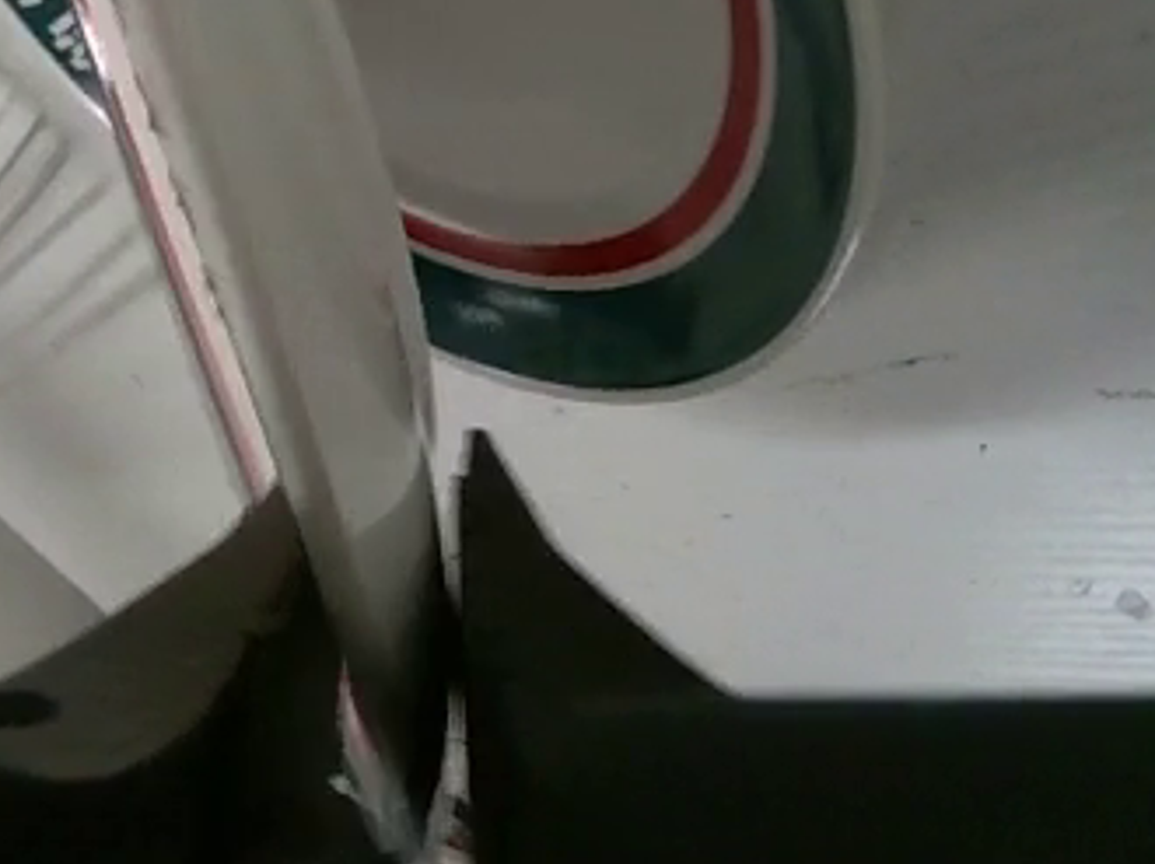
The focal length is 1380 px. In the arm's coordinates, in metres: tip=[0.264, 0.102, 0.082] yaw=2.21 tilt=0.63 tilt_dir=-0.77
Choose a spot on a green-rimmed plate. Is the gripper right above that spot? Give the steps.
Green-rimmed plate: pixel (743, 47)
Where the gripper would land: (712, 101)
Error right in the picture ≈ 0.003 m
Error up in the picture ≈ 0.012 m
Picture right, in the arm's axes = (cos(yaw), sin(yaw)) = (cos(2.21), sin(2.21)) = (-0.597, 0.803)
Picture up, in the arm's axes = (-sin(yaw), cos(yaw)) = (-0.803, -0.597)
Move = error right * picture right + error up * picture up = 0.003 * (-0.597, 0.803) + 0.012 * (-0.803, -0.597) = (-0.011, -0.005) m
Goal = tip + move = (0.264, 0.102) + (-0.011, -0.005) = (0.253, 0.097) m
Length of the move = sqrt((-0.011)^2 + (-0.005)^2) = 0.012 m
Lined up (within 0.02 m)? 0.012 < 0.02, so yes
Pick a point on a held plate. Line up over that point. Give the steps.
Held plate: pixel (215, 82)
Where the gripper would land: (712, 101)
Error right in the picture ≈ -0.013 m
Error up in the picture ≈ 0.055 m
Picture right, in the arm's axes = (cos(yaw), sin(yaw)) = (cos(2.21), sin(2.21)) = (-0.597, 0.803)
Picture up, in the arm's axes = (-sin(yaw), cos(yaw)) = (-0.803, -0.597)
Move = error right * picture right + error up * picture up = -0.013 * (-0.597, 0.803) + 0.055 * (-0.803, -0.597) = (-0.036, -0.043) m
Goal = tip + move = (0.264, 0.102) + (-0.036, -0.043) = (0.228, 0.059) m
Length of the move = sqrt((-0.036)^2 + (-0.043)^2) = 0.056 m
Lined up already (within 0.02 m)? 0.056 >= 0.02, so no
